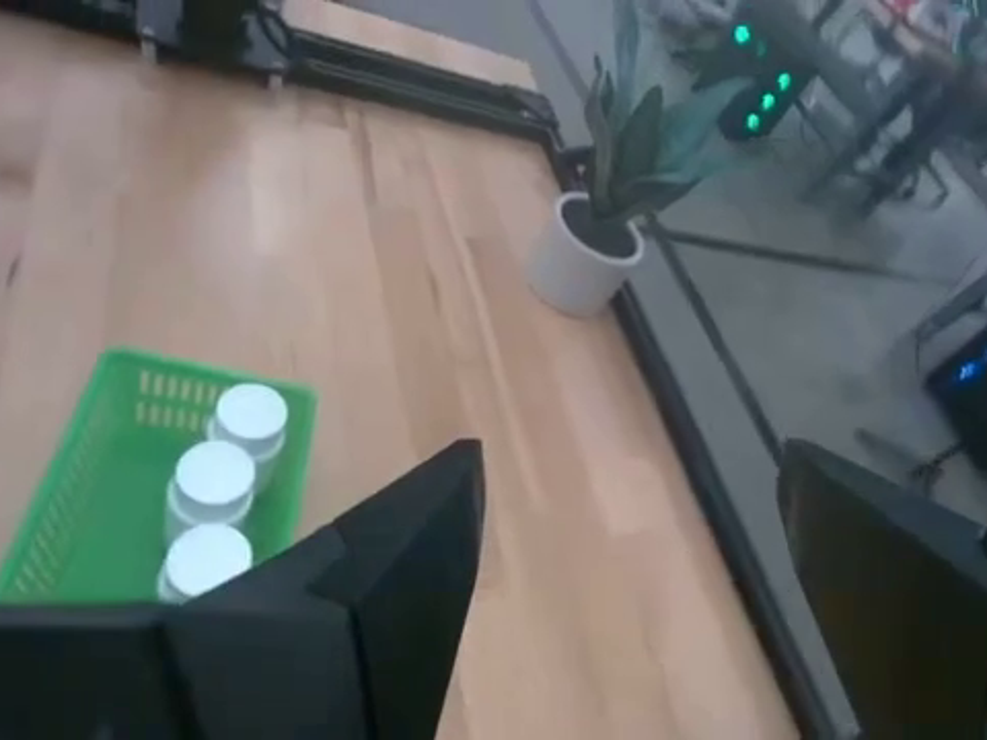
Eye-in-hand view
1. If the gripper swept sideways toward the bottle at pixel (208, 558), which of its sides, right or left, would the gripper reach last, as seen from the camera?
left
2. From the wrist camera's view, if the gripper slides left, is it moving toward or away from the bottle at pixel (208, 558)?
toward
